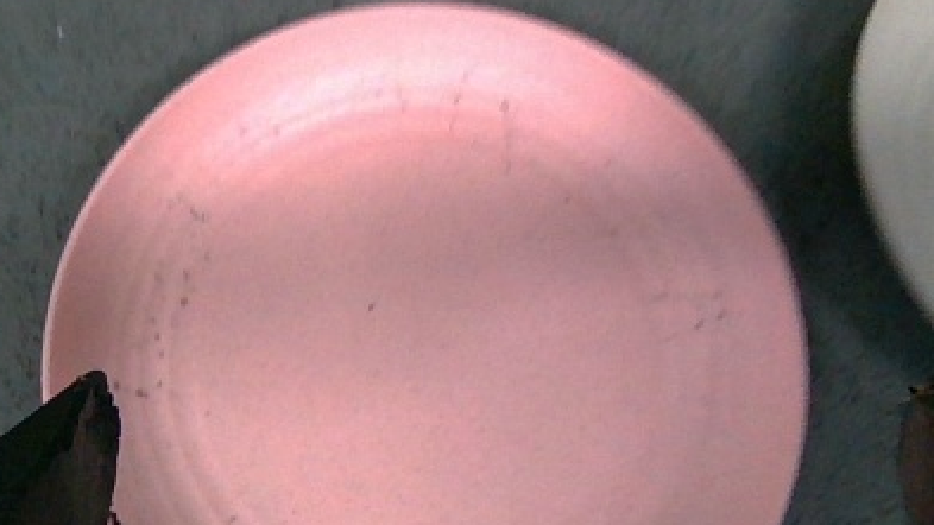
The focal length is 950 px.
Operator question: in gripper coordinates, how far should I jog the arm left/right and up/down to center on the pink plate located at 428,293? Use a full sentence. The sideways and vertical offset from the gripper's axis to the pink plate located at 428,293 is 0.006 metres left and 0.110 metres down.
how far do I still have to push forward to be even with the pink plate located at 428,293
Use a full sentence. The gripper's remaining advance to be level with the pink plate located at 428,293 is 0.179 metres.
